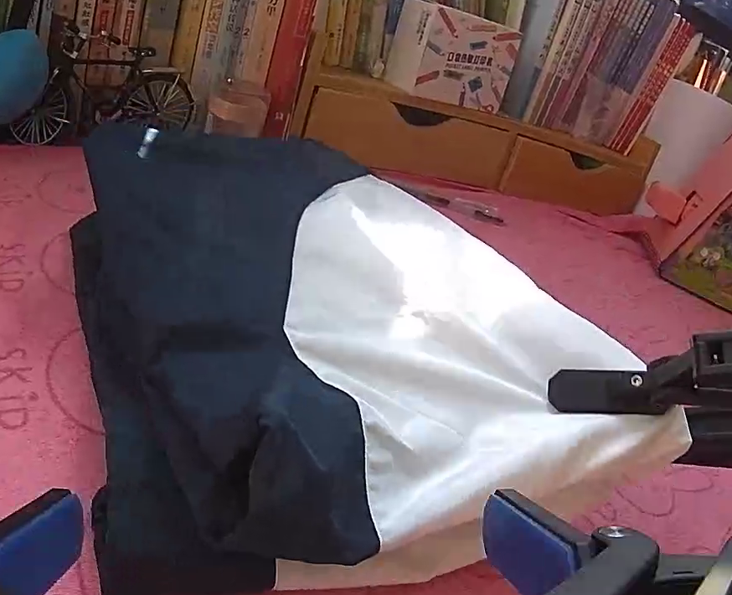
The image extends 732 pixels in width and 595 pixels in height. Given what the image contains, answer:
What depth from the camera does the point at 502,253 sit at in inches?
21.83

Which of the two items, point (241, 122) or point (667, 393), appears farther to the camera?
point (241, 122)

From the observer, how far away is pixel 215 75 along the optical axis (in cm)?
53.3

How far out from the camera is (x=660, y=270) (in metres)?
0.672

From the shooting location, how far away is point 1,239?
0.326 metres

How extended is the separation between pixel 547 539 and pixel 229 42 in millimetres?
522

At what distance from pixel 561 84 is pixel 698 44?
24.8 centimetres

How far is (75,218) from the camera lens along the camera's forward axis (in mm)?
373

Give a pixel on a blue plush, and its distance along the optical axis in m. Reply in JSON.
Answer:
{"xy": [0, 75], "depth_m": 0.380}

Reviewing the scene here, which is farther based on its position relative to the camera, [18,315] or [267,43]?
[267,43]

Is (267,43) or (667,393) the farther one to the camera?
(267,43)

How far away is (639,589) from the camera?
7.9 centimetres

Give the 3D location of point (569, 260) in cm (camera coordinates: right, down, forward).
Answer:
(20.5, -3.9, 60.5)

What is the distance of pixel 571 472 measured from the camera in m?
0.208

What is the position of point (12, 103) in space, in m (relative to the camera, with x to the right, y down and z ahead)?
(-0.260, -0.152, 0.402)

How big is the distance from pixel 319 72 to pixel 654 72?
476 mm

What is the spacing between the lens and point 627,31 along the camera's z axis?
27.19 inches

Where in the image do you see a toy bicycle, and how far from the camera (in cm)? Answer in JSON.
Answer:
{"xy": [106, 88], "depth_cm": 47.9}

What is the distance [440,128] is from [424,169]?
0.152 feet
